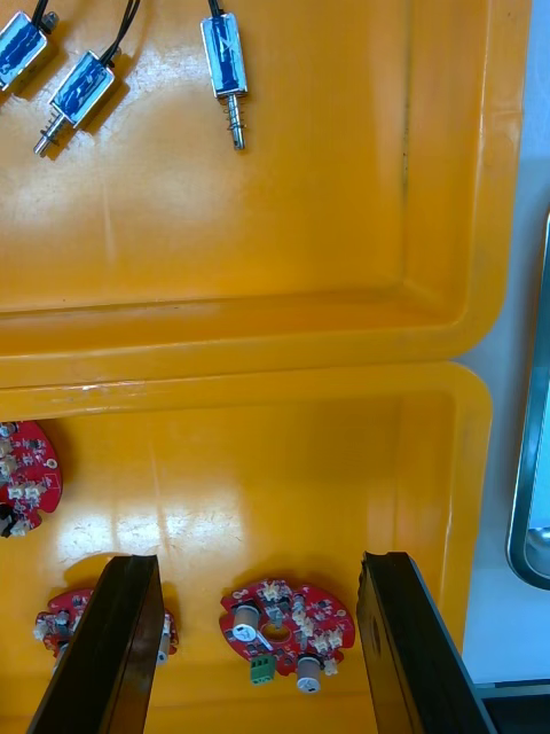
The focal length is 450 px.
How far does the camera sit from the spot at (155, 329)? 203mm.
Which is farther from the spot the photo was taken from, the spot at (508, 551) or the spot at (211, 69)? The spot at (508, 551).
What depth would a depth sensor at the camera report for the round red circuit board at (283, 637)? 309mm.
In terms of depth, which comes first from the camera: the spot at (376, 317) or the spot at (69, 459)? The spot at (376, 317).
Tell me the distance between the camera and the spot at (374, 31). 206mm.
Distance of the spot at (229, 148) from the lens? 220mm.
